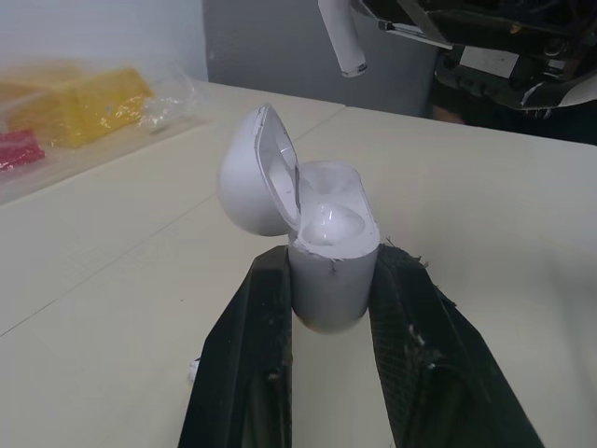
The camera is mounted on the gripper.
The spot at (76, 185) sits 380 mm from the camera.
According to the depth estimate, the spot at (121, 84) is 483 mm from the camera.
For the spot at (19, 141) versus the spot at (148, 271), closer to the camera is the spot at (148, 271).
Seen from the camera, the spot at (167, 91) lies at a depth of 526 mm.
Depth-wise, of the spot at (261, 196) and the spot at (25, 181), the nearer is the spot at (261, 196).
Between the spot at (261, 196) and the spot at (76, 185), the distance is 379 mm.
